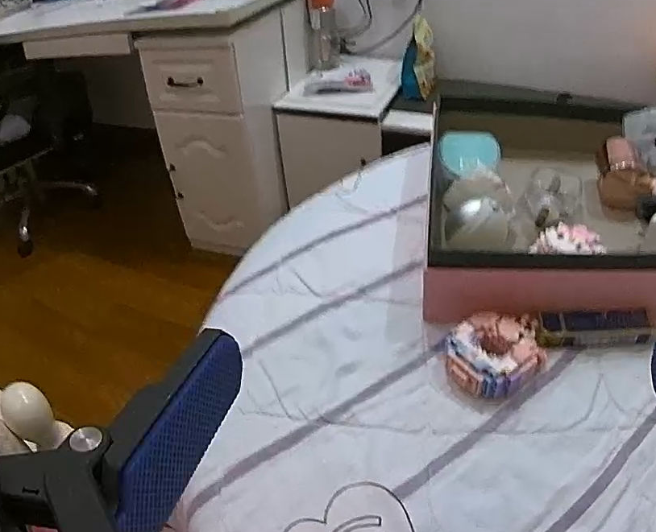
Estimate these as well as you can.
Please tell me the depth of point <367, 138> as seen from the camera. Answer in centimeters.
About 125.0 centimeters.
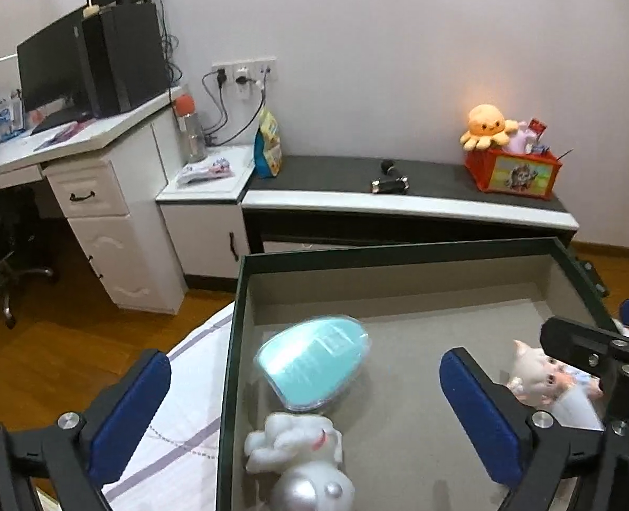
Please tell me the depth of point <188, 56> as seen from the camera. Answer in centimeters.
About 101.4 centimeters.
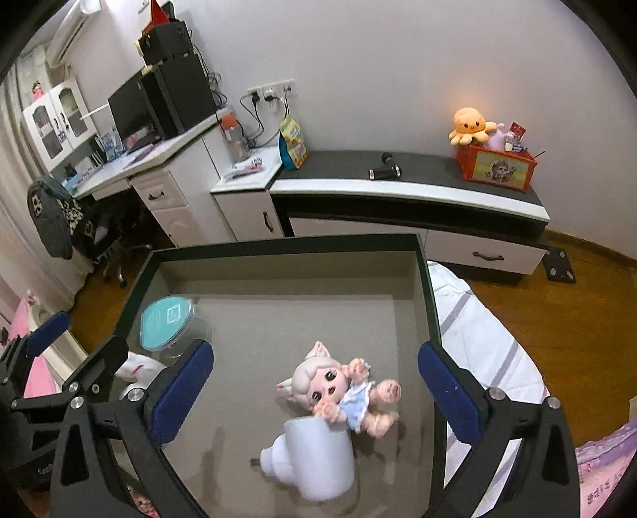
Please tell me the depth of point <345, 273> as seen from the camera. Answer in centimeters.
About 22.6 centimeters.
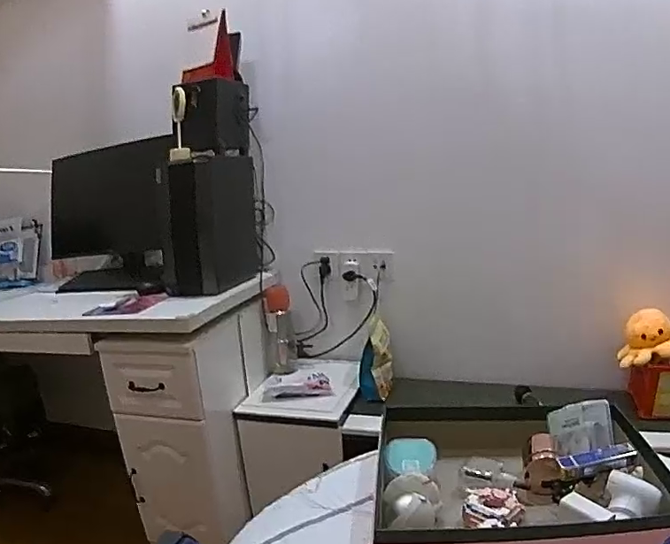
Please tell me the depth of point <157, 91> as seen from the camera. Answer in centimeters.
About 178.7 centimeters.
